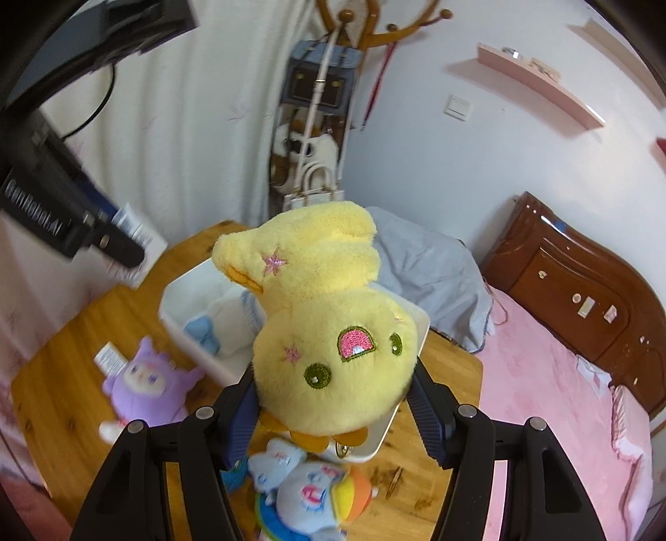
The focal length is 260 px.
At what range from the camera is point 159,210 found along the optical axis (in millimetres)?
445

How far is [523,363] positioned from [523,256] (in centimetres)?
36.2

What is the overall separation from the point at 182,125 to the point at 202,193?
183mm

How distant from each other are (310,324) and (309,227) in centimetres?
4.1

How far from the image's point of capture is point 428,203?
2.977 ft

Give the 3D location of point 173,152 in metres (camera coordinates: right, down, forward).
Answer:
(-0.340, -0.283, 0.394)

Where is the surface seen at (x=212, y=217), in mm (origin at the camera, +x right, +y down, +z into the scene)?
(-326, -186, 590)

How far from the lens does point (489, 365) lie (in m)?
0.57

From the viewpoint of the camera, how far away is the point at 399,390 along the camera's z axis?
0.09 metres

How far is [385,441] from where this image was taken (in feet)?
0.96

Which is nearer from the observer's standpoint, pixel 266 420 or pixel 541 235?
pixel 266 420

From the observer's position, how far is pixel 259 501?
173 mm

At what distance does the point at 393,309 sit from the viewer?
0.10 metres

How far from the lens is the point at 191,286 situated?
30.1cm

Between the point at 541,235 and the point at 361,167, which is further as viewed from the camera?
the point at 361,167

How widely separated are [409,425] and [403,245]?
21.22 inches

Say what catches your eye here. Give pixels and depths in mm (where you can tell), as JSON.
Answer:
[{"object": "purple doll", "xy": [142, 383], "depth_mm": 201}, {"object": "flat white packet", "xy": [110, 358]}, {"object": "yellow plush", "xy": [333, 333], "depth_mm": 86}]

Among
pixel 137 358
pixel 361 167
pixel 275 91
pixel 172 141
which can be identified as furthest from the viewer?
pixel 361 167
